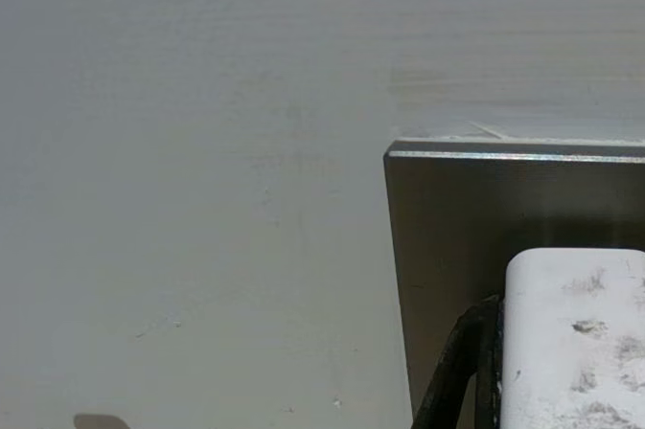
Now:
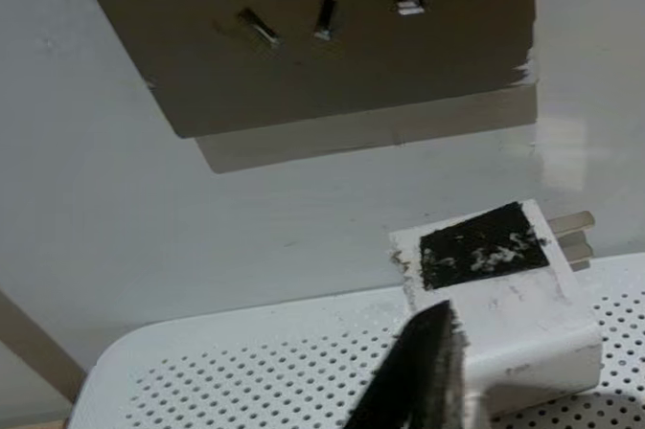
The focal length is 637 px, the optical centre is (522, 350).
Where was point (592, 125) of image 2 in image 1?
out of view
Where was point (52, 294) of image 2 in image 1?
out of view
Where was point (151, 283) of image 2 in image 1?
out of view
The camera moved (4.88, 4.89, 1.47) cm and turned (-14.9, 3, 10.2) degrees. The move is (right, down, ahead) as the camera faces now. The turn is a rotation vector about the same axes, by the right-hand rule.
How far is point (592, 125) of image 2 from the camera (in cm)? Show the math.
Same point in image 1: out of view, so can't triangulate
Estimated depth ≈ 17.2 cm
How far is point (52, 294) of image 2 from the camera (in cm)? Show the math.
Same point in image 1: out of view, so can't triangulate
Estimated depth ≈ 19.4 cm
